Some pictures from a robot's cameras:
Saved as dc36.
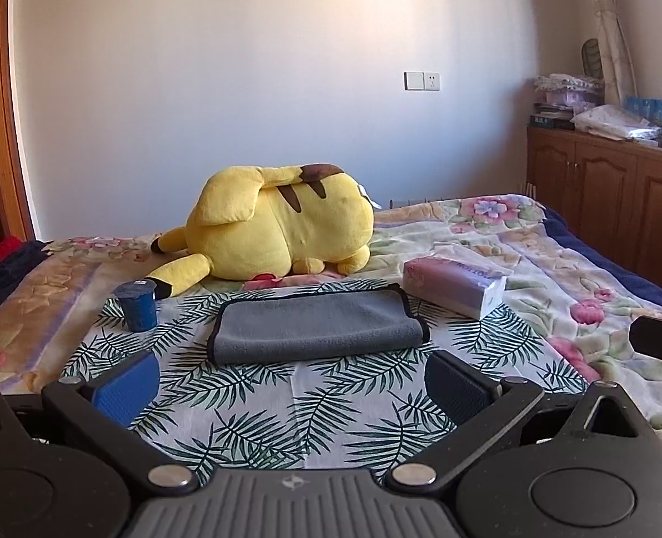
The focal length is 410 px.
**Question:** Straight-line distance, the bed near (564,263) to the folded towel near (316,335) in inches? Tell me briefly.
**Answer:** Somewhere around 23.9 inches.

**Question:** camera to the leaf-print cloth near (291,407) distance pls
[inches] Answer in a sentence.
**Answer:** I'd say 16.9 inches.

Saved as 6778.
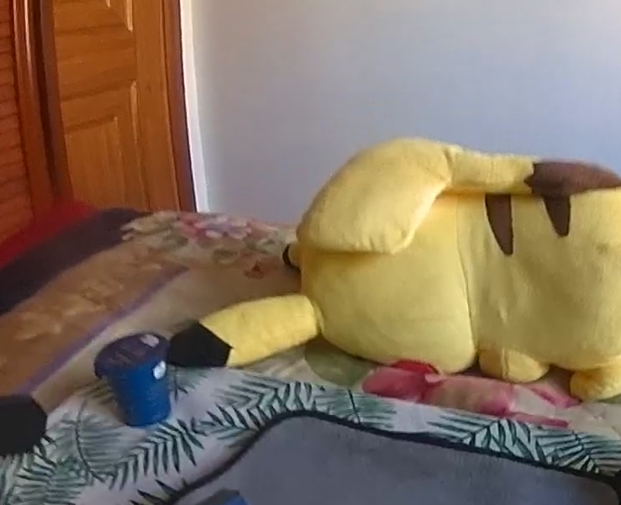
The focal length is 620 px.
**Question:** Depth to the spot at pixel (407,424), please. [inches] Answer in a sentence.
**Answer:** I'd say 19.3 inches.

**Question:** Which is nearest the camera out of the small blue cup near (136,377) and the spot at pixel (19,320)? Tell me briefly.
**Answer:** the small blue cup near (136,377)

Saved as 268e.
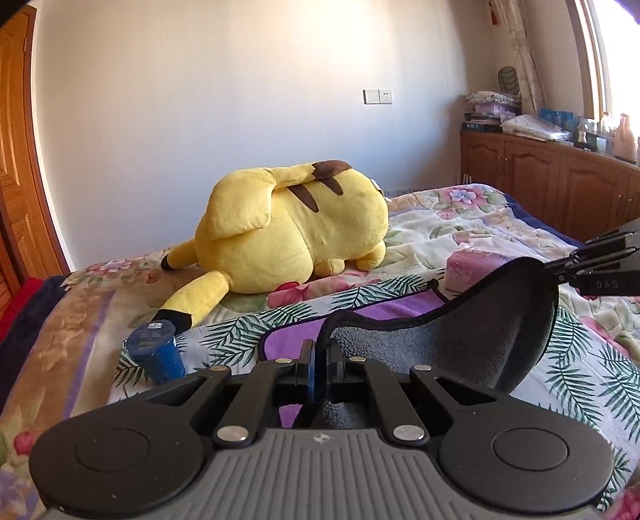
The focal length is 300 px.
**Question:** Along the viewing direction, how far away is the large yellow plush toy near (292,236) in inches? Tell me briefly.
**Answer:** 20.3 inches or so.

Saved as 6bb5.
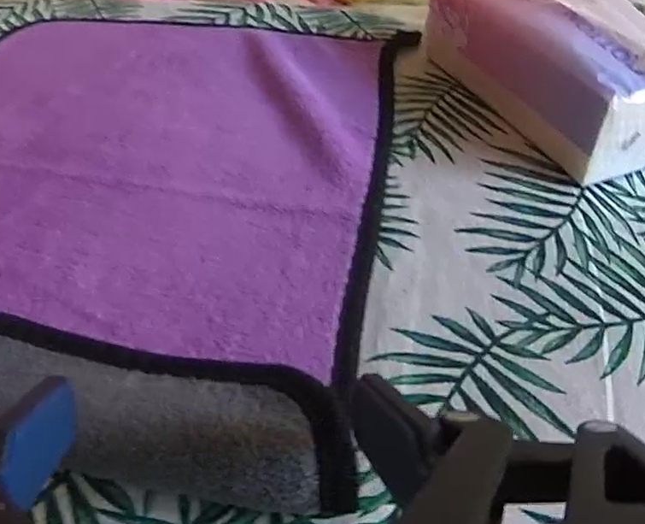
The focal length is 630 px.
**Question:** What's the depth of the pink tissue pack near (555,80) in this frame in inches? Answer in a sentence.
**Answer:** That's 11.6 inches.

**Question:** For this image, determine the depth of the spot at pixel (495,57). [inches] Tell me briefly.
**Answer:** Somewhere near 13.0 inches.

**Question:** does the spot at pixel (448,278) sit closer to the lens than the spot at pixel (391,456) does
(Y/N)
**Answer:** N.

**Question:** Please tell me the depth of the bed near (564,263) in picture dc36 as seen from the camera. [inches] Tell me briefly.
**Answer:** Around 31.9 inches.

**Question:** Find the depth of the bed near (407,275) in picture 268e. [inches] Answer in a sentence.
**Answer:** It's 19.7 inches away.

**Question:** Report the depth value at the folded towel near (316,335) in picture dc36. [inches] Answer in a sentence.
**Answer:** It's roughly 21.1 inches from the lens.

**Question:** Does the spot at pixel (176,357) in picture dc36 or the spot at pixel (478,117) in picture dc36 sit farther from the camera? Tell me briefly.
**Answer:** The spot at pixel (478,117) in picture dc36, I'd say.

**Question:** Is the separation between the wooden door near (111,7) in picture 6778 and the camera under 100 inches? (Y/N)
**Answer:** Y.

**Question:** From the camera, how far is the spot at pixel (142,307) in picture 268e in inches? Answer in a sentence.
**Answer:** It's roughly 19.7 inches from the lens.

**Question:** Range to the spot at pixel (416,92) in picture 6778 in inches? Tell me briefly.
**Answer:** Maybe 62.7 inches.

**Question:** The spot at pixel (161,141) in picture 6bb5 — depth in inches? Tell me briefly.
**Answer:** 11.8 inches, roughly.

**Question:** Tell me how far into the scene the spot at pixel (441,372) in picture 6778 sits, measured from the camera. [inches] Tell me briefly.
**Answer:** 23.3 inches, roughly.

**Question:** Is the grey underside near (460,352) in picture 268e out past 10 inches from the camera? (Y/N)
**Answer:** N.

